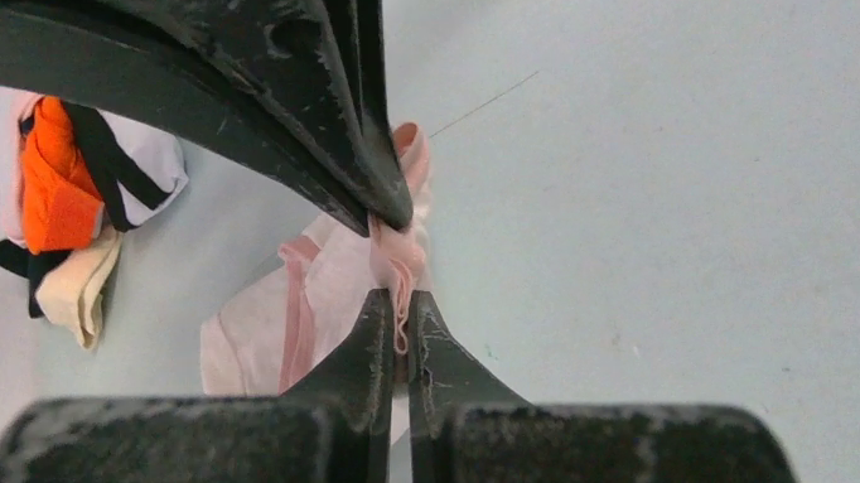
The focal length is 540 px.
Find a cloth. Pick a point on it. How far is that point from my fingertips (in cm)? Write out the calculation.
Where the fingertips would meet: at (406, 306), depth ≈ 14.9 cm
Cloth: at (72, 285), depth ≈ 40.5 cm
Ahead = object depth − fingertip depth = 40.5 − 14.9 = 25.6 cm
Right of the fingertips ≈ -25.4 cm
Down from the fingertips ≈ 1.8 cm
Straight-line distance = √(ahead² + right² + down²) = √(25.6² + (-25.4)² + 1.8²) = 36.1 cm
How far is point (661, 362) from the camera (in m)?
0.155
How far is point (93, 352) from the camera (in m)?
0.451
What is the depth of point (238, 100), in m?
0.097
